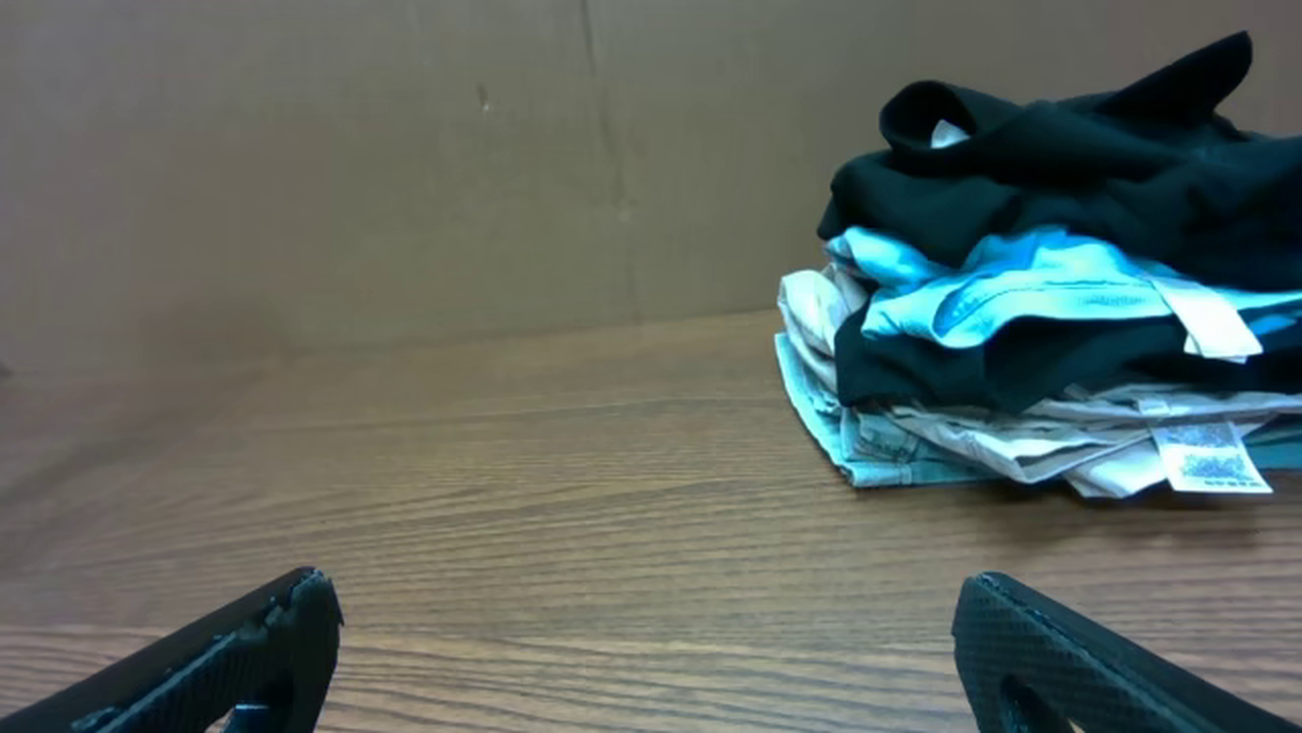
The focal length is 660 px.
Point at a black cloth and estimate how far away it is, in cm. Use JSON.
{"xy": [1123, 165], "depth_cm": 30.2}
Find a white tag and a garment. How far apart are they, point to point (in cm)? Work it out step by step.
White tag: at (1209, 467), depth ≈ 29.7 cm
Garment: at (1046, 273), depth ≈ 30.4 cm
Difference across the image ≈ 11.3 cm
Depth difference = 30.4 - 29.7 = 0.7 cm
Straight-line distance = √(difference across the image² + depth difference²) = √(11.3² + 0.7²) = 11.3 cm
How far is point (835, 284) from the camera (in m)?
0.46
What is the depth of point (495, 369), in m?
0.61
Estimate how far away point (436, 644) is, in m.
0.33
